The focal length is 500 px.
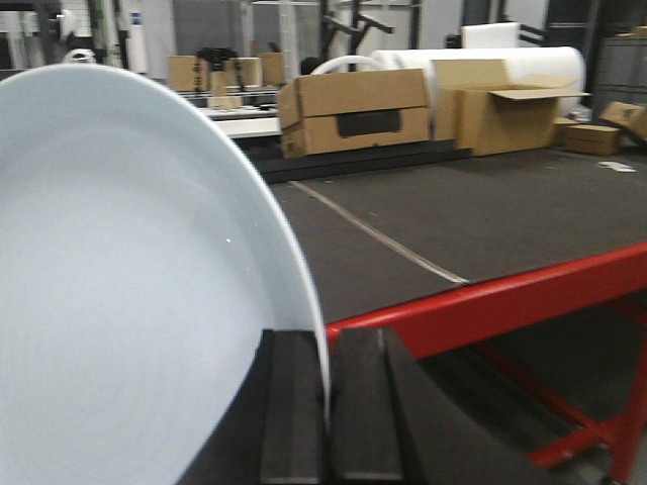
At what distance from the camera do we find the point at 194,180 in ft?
0.48

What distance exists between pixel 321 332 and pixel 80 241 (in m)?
0.09

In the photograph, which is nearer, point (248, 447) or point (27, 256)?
point (248, 447)

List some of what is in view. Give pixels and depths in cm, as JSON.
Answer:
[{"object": "plate", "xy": [130, 283], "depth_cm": 15.3}, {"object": "grey-topped table", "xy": [485, 201], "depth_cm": 123.0}]

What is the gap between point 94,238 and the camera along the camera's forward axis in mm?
156

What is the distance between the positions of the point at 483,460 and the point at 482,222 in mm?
1069

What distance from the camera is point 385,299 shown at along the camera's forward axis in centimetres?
81.1

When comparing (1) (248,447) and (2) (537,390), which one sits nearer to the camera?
(1) (248,447)

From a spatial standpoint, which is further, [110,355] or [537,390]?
[537,390]

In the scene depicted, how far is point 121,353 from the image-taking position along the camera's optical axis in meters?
0.15

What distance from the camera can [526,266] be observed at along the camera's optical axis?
35.76 inches

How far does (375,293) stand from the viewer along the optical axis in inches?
32.69

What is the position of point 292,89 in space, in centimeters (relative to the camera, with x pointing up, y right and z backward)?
(44.6, -10.0, -163.9)

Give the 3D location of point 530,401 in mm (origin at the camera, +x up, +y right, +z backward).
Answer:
(-976, 1143, -2785)

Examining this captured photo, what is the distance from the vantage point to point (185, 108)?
0.431 ft

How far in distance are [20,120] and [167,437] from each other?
10.4cm

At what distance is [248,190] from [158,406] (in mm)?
72

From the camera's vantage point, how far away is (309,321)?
11.6 centimetres
